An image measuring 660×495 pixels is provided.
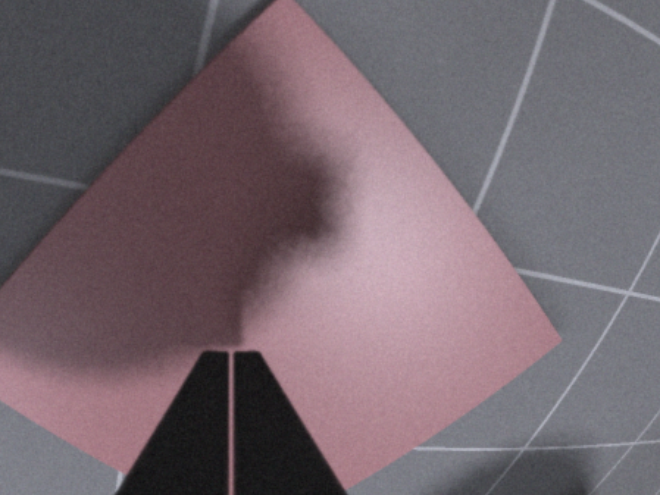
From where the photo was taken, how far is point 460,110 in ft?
0.322

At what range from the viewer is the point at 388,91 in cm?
9.4

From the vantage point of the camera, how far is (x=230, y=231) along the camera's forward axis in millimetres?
98

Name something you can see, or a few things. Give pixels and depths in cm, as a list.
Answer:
- tile (268, 262): 10.3 cm

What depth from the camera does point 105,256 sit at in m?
0.095

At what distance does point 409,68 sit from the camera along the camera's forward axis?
0.302 ft

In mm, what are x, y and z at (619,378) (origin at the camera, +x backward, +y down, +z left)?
(-153, 41, -93)

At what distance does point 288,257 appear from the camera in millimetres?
103

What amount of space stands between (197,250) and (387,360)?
5.1cm

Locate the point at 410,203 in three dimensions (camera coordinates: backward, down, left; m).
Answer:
(-0.103, -0.008, -0.015)

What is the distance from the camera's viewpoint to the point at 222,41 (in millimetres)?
83

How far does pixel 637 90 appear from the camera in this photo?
104 millimetres
